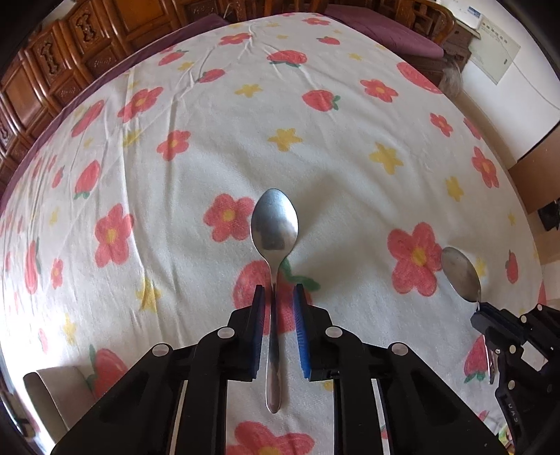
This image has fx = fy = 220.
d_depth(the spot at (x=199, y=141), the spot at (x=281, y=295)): 33 millimeters
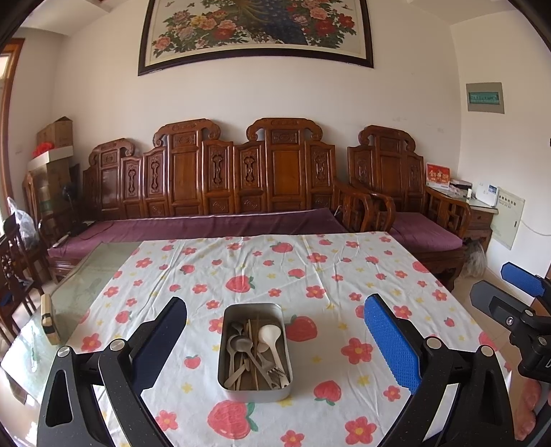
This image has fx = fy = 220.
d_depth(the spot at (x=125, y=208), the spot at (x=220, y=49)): 244 millimeters
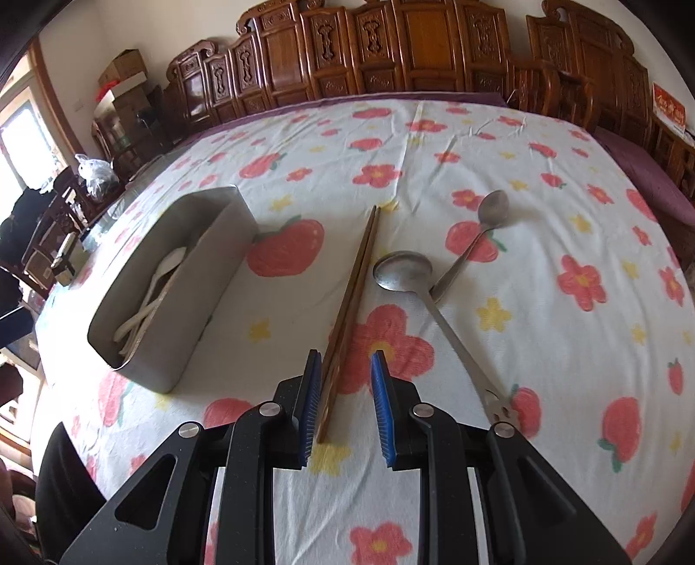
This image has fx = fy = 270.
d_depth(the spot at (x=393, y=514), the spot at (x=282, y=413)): 33 millimeters
